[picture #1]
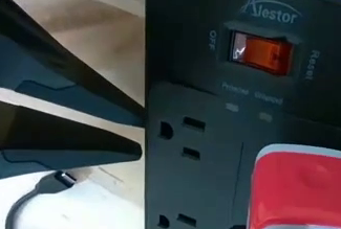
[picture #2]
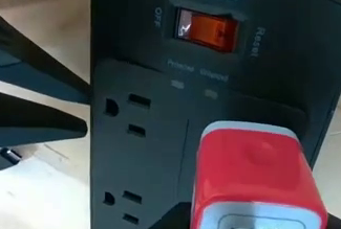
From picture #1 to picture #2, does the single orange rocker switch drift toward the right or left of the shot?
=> left
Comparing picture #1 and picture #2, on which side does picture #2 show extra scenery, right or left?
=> right
